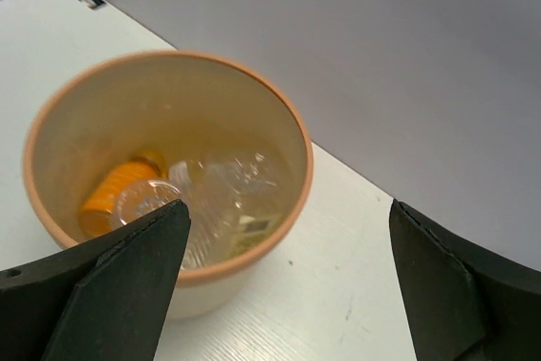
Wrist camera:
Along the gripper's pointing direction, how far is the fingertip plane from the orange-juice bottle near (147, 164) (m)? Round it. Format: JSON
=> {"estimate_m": 0.21}
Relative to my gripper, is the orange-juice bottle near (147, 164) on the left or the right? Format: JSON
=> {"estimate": "left"}
